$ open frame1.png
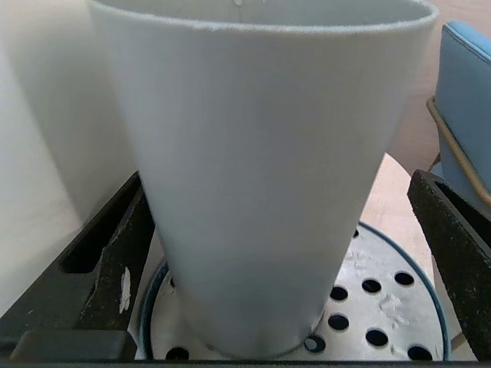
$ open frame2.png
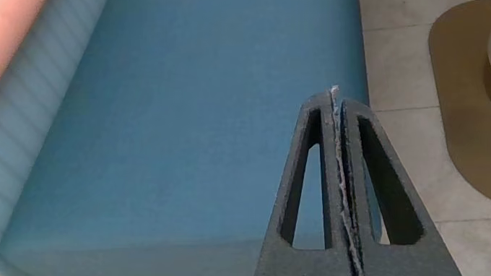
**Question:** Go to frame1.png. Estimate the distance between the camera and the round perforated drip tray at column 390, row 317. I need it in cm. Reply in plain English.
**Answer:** The depth at the round perforated drip tray at column 390, row 317 is 13.6 cm.

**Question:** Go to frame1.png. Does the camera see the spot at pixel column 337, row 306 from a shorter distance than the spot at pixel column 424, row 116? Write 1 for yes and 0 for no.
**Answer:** 1

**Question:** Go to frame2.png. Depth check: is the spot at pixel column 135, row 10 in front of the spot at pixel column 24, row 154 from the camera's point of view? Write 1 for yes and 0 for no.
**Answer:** 0

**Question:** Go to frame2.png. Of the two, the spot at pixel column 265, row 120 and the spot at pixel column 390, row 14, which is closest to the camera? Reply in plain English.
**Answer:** The spot at pixel column 265, row 120 and the spot at pixel column 390, row 14 differ in depth, and the closer of them is the spot at pixel column 265, row 120.

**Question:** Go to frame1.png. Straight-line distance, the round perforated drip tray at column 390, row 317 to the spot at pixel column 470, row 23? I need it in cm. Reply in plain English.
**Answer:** As the crow flies, the round perforated drip tray at column 390, row 317 to the spot at pixel column 470, row 23 is 106.4 cm.

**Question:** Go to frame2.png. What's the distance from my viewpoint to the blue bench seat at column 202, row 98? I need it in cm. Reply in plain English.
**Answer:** Judging by eye, the blue bench seat at column 202, row 98 is 79.6 cm from the camera.

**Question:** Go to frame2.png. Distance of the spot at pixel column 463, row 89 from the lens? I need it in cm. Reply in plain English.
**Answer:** The spot at pixel column 463, row 89 appears at a camera distance of 111.3 cm.

